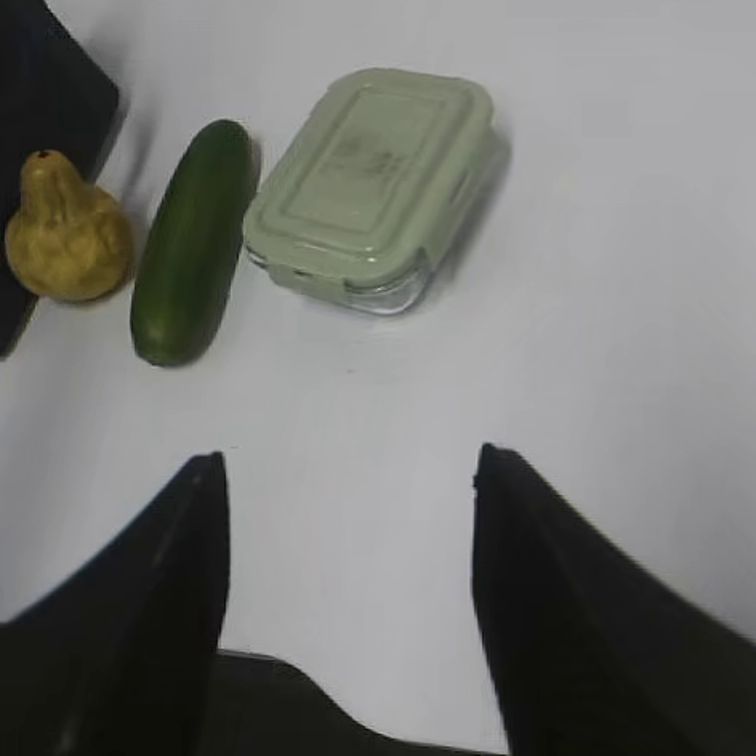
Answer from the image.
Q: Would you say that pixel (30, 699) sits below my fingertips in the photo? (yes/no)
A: Yes.
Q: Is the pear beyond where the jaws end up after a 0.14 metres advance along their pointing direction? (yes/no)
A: Yes.
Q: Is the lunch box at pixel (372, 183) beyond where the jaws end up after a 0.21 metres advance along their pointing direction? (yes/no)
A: Yes.
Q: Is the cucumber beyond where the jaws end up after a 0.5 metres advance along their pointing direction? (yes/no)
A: No.
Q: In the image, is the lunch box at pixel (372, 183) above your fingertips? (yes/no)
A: Yes.
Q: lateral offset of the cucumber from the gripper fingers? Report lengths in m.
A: 0.081 to the left
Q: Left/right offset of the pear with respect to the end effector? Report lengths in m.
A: 0.150 to the left
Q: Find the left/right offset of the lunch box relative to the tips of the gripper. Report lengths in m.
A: 0.018 to the right
